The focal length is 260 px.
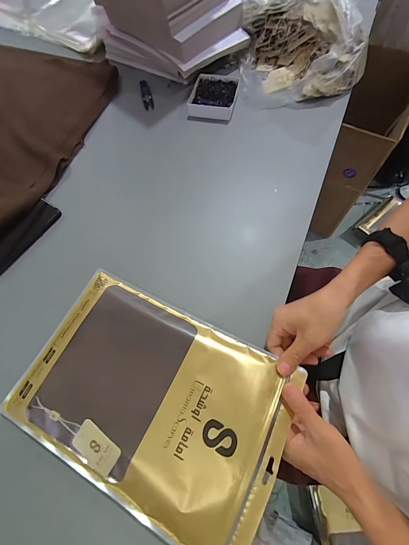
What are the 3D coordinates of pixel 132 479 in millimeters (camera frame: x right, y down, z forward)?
(-88, 252, 310)

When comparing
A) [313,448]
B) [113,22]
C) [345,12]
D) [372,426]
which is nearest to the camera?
[313,448]

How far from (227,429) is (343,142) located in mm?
900

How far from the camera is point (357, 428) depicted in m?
0.341

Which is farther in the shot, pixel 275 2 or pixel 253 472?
pixel 275 2

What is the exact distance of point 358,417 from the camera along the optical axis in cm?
34.4

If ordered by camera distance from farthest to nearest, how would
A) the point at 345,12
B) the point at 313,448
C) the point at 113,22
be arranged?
the point at 113,22, the point at 345,12, the point at 313,448

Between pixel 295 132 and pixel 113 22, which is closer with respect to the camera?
pixel 295 132

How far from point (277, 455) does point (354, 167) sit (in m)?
0.913

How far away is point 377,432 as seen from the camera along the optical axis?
12.78 inches

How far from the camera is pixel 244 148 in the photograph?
0.552 meters

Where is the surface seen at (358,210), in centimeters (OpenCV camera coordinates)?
(75.9, -30.7, 125.7)

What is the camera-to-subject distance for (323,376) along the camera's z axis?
41.1cm

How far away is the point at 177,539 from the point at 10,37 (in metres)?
1.229

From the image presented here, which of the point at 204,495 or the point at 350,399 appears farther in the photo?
the point at 350,399

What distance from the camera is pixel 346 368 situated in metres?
0.377

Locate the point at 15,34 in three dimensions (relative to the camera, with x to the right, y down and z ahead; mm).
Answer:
(-559, -704, 756)

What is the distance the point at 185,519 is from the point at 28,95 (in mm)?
857

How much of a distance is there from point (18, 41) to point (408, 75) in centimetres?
133.4

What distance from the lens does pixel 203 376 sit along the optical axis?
0.345 m

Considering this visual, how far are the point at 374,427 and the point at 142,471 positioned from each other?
0.297 m

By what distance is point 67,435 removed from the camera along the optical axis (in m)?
0.339

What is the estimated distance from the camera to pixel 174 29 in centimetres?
51.7
